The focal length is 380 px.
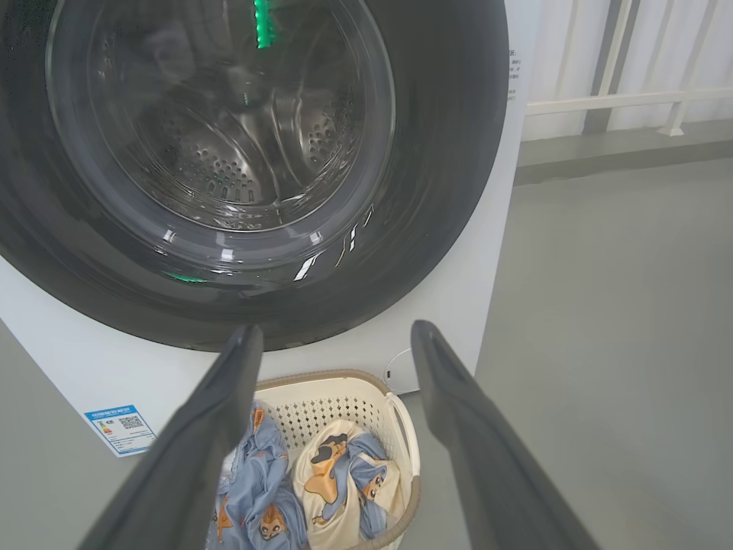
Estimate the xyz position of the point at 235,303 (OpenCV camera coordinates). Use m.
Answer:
(-0.137, 0.031, 0.387)

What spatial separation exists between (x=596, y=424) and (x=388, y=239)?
443 mm

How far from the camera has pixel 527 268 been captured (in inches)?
35.44

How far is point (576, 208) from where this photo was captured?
3.730ft

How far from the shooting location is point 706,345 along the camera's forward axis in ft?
2.23

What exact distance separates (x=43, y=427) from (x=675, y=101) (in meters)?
2.06

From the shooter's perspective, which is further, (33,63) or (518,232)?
(518,232)

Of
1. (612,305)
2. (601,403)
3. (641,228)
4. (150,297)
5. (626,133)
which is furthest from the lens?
(626,133)

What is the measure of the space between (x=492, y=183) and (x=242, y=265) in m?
0.29

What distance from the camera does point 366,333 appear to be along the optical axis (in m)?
0.51

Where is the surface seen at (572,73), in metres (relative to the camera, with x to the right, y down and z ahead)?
(0.719, -0.703, 1.309)

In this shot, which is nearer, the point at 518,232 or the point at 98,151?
the point at 98,151

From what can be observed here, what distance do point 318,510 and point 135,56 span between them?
1.642 ft

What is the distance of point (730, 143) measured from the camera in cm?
132.0

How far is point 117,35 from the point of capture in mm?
288

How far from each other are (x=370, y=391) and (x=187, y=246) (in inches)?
11.34

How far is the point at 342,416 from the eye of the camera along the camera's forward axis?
53.0cm

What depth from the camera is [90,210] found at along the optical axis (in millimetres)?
325

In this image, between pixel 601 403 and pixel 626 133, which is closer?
pixel 601 403

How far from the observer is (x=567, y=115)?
1452mm

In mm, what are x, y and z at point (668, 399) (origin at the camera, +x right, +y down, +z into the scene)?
(468, 193, 594)

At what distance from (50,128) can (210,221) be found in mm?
164

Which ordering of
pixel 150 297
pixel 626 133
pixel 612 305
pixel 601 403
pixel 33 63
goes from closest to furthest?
pixel 33 63
pixel 150 297
pixel 601 403
pixel 612 305
pixel 626 133
